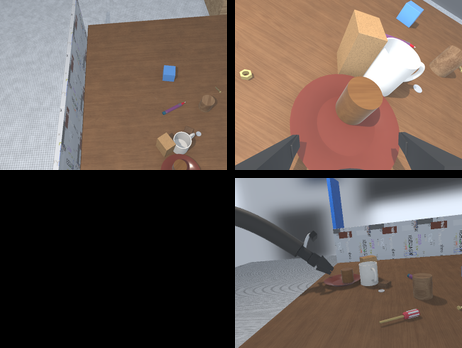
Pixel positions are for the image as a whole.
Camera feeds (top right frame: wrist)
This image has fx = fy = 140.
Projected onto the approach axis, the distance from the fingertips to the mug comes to 8.4 cm.
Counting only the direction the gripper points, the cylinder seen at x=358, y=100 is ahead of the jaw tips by 3.2 cm.
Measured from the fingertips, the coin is 24.5 cm away.
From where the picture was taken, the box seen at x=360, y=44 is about 21.3 cm away.
